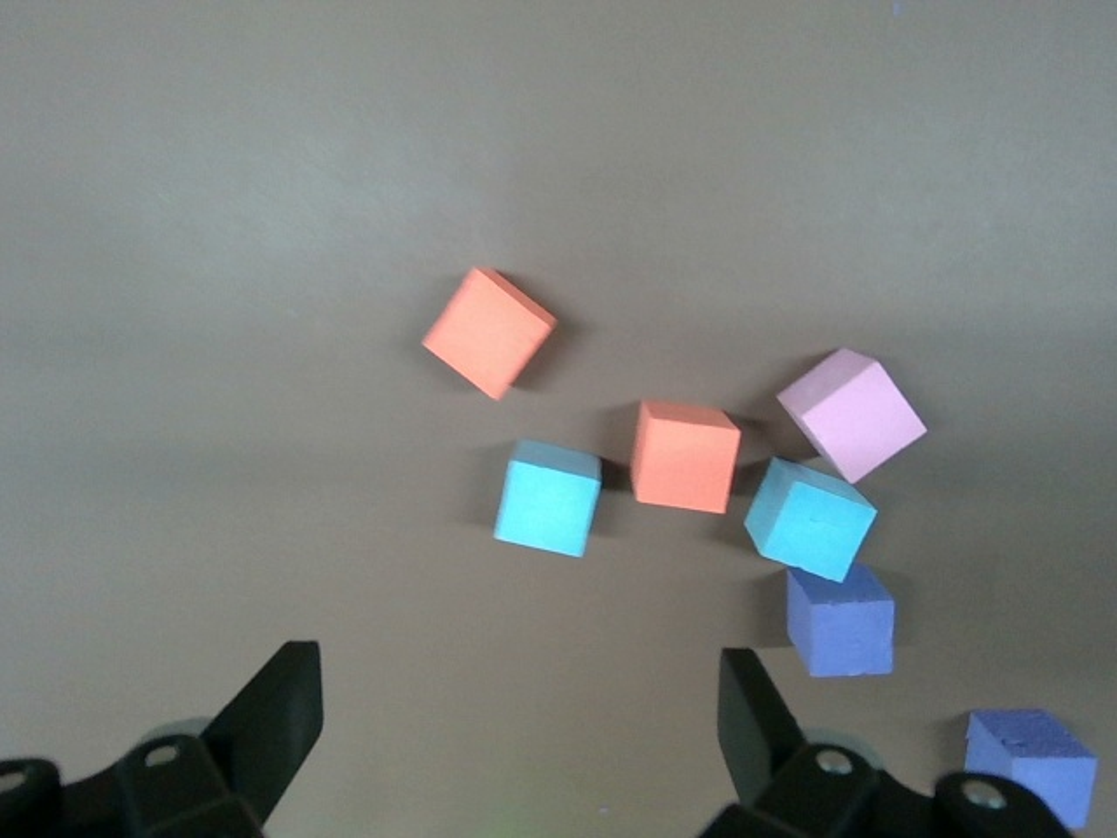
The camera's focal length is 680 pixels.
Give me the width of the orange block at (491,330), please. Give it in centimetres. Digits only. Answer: 6.2
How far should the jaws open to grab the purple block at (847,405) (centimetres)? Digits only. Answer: 6.3
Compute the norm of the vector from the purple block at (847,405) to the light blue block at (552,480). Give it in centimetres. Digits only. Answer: 20.0
